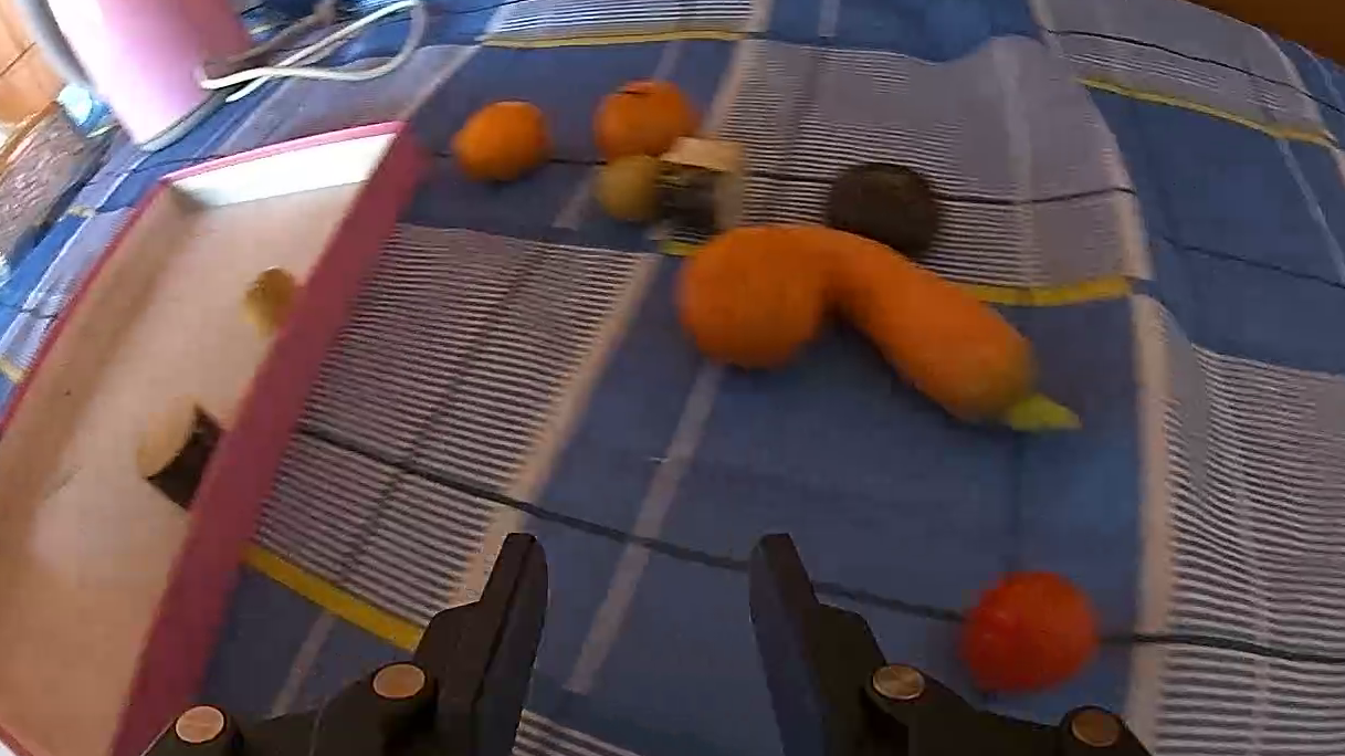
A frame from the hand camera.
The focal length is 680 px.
A curtain drawn sideways across the camera's view hides the dark round fruit at x=879, y=199 sooner than the orange at x=504, y=139. Was it drawn from the left or right?
Answer:
Right
A point one quarter of the way from the dark round fruit at x=879, y=199 toward the orange at x=504, y=139 lies on which side of the dark round fruit at x=879, y=199, right or left?
Answer:
Left
Going by the picture, should the pink tray at x=74, y=534 be shifted right or left to make it less off-centre?
Answer:
Right
